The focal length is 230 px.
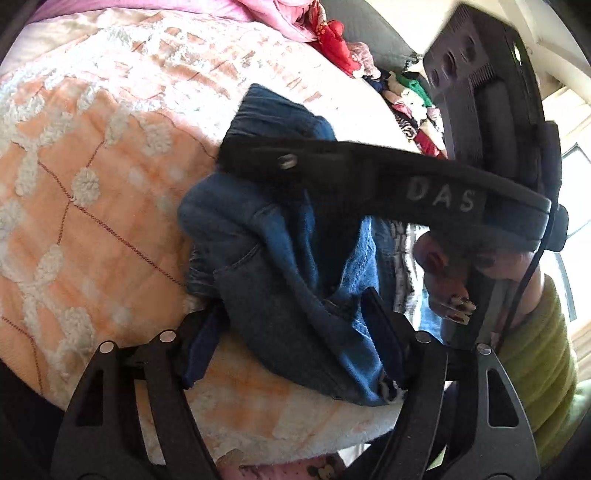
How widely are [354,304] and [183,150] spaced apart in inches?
4.91

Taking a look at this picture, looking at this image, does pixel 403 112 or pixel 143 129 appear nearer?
pixel 143 129

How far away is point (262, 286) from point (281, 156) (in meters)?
0.051

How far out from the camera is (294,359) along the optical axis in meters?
0.092

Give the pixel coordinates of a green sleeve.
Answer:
[535,369]

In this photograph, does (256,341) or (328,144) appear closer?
(328,144)

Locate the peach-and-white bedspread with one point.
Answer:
(92, 177)

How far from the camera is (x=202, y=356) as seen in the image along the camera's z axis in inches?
2.87

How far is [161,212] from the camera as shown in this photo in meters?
0.097

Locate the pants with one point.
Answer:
(291, 259)

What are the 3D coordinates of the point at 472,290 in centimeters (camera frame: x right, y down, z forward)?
(9.7, 3.0, 9.5)

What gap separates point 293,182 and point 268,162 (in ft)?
0.044

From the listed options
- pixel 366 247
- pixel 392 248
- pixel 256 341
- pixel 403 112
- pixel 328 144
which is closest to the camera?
pixel 328 144

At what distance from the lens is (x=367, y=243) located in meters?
0.112

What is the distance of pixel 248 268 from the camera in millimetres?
87

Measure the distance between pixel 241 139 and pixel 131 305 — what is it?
0.286 feet

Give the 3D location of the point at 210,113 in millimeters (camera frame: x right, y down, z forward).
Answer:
(-65, -93, 148)

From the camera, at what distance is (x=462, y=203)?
0.048 meters

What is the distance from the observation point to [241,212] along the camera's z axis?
0.089 metres

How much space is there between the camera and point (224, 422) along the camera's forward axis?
8.5cm
